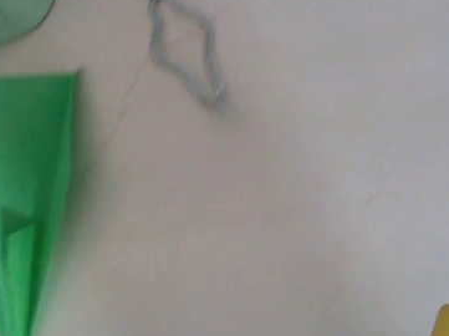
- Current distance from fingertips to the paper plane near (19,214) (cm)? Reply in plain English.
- About 25.0 cm.
